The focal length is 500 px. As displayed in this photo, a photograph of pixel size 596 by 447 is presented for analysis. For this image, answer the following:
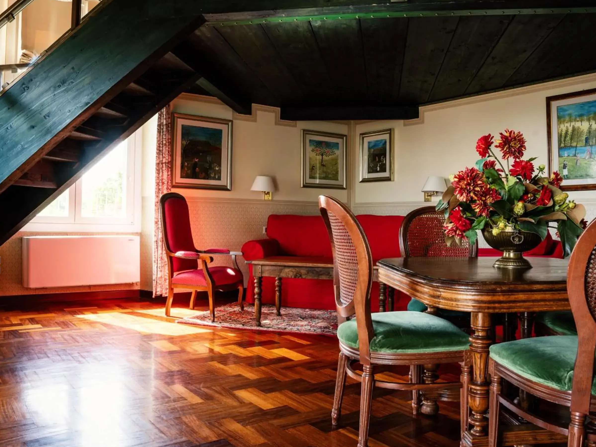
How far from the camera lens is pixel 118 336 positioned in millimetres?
3934

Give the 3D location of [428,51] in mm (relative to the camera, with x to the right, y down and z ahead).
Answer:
(1161, -1537, 4440)

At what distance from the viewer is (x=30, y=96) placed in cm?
357

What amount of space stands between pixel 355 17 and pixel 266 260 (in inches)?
82.7

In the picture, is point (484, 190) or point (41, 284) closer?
point (484, 190)

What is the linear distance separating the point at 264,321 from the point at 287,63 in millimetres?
2458

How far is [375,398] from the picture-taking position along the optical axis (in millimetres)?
2593

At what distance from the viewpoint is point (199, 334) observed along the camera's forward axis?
4.07 meters

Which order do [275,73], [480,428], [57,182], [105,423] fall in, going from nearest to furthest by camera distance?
[480,428] → [105,423] → [57,182] → [275,73]

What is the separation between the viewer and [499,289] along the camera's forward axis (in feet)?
4.96

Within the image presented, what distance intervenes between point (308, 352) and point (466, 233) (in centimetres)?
179

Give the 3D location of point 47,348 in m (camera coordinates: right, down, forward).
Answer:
(-1.73, 0.87, 3.53)

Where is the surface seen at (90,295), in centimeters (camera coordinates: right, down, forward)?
(-230, 80, 562)

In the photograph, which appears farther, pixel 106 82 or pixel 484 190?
pixel 106 82

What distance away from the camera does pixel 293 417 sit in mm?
2296

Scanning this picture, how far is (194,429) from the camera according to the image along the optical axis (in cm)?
215

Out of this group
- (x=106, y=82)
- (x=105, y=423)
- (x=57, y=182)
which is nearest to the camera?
(x=105, y=423)

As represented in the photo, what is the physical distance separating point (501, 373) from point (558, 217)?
641 millimetres

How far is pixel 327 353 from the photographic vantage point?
3.47 m

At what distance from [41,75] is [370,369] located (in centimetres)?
314

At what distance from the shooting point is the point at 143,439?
6.73 ft

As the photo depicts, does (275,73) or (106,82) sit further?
(275,73)

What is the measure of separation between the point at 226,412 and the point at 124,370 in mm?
947
